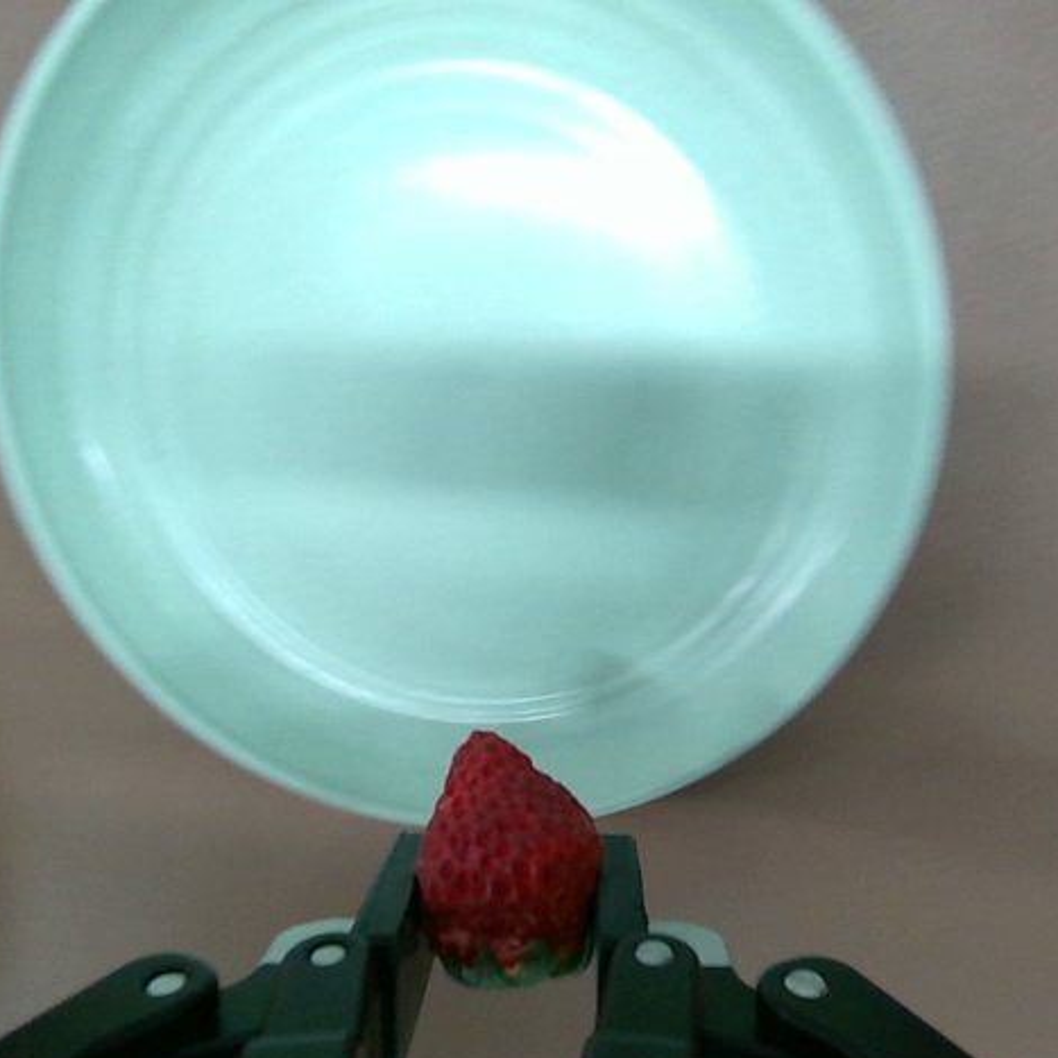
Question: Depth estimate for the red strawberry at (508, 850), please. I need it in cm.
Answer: 13.3 cm

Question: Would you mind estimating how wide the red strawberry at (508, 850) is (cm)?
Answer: 2.9 cm

